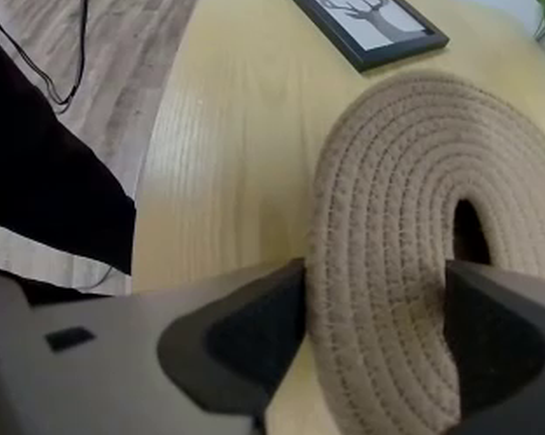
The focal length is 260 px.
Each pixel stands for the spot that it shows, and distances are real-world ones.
How far do you reckon the spot at (407,147) is from the spot at (275,65)? A rough figure will do. Use a full sentence.
Answer: Measured point to point, the spot at (407,147) and the spot at (275,65) are 17cm apart.
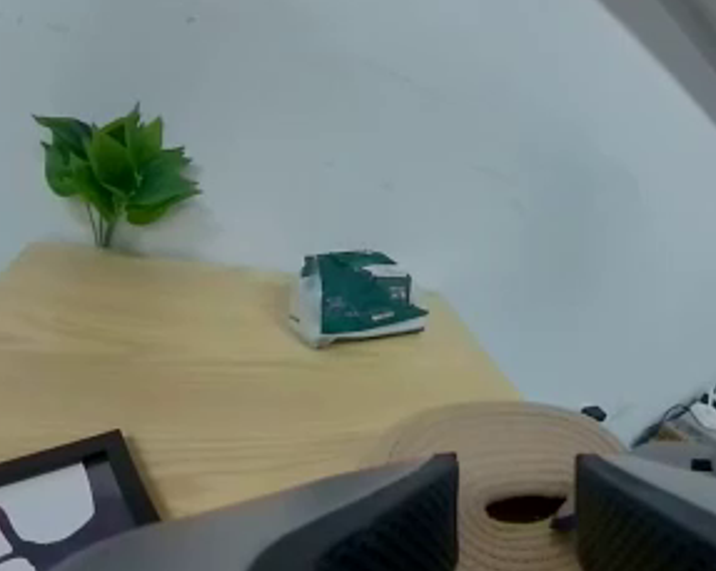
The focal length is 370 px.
How far do you reckon the spot at (210,305) is from the spot at (223,220)? A rough figure will do. Use a full sentence.
Answer: Measured point to point, the spot at (210,305) and the spot at (223,220) are 13cm apart.
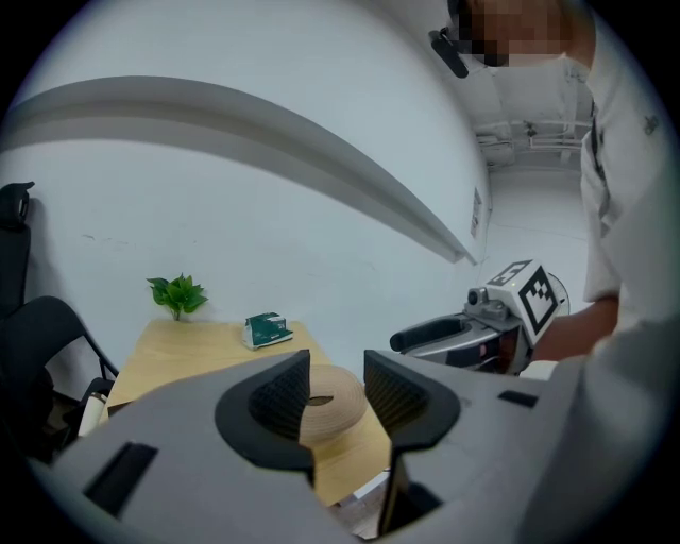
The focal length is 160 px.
How far do you reckon the spot at (480,308) is from the spot at (394,233)? A rough figure will do. Use a full sentence.
Answer: Measured point to point, the spot at (480,308) and the spot at (394,233) are 88cm apart.
